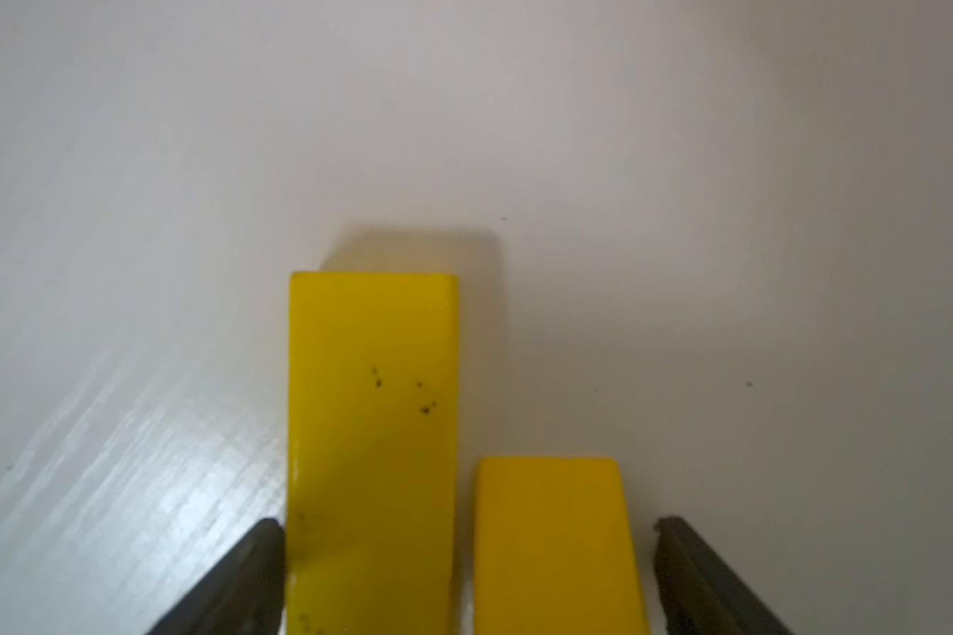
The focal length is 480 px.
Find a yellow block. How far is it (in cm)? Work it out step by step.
Position in the image: (371, 326)
Edge pixels: (289, 492), (454, 493)
Size in pixels = sqrt((454 - 289)^2 + (493 - 492)^2) = 165 px
Actual size ≈ 2.9 cm
Distance = focal length * actual size / size in pixels = 480 * 2.9 / 165 = 8.4 cm
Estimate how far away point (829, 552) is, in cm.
10.3
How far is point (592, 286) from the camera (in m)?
0.10
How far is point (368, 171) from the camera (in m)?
0.10
